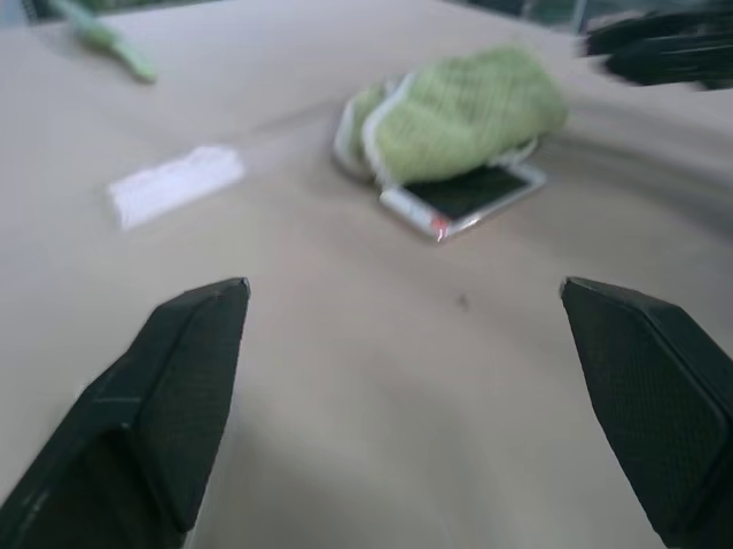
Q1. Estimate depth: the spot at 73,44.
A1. About 18.6 in.

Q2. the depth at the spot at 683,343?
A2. About 2.6 in.

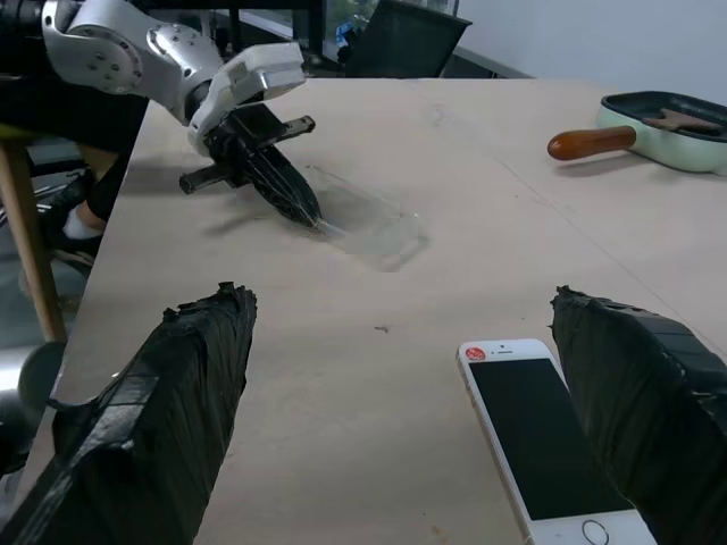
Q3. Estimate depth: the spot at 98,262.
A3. About 12.4 in.

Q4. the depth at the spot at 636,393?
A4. About 2.8 in.

